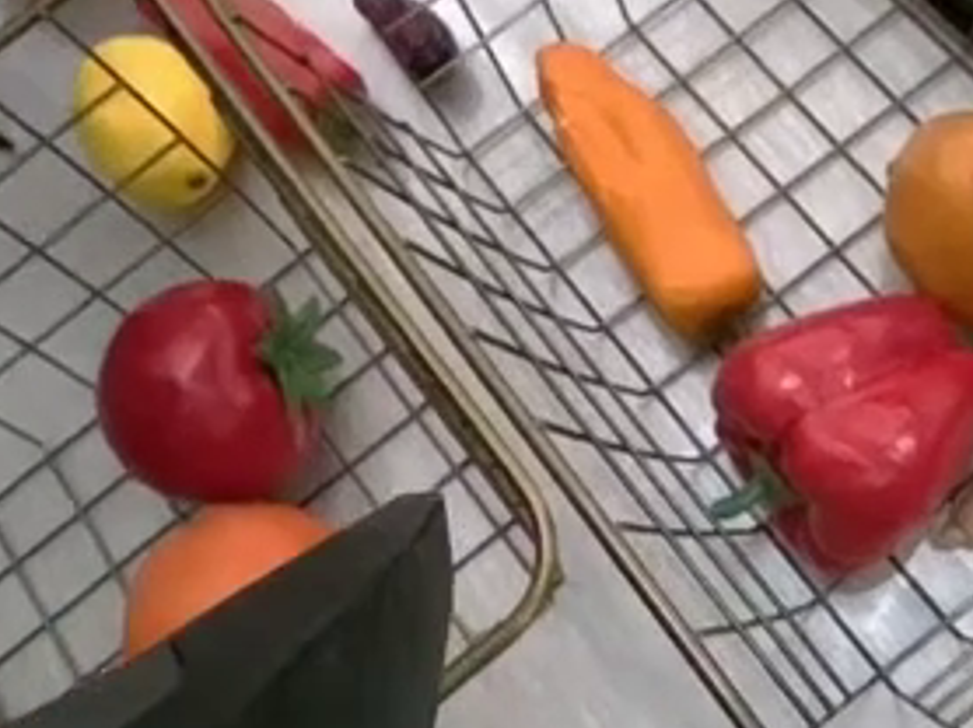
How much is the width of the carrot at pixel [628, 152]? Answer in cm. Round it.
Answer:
Around 4 centimetres.
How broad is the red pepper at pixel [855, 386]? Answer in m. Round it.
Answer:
Around 0.07 metres.
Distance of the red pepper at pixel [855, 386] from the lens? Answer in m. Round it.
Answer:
Around 0.31 metres.
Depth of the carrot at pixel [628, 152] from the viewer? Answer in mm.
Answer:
Around 368 millimetres.
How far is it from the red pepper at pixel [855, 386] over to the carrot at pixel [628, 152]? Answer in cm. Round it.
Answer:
Around 11 centimetres.
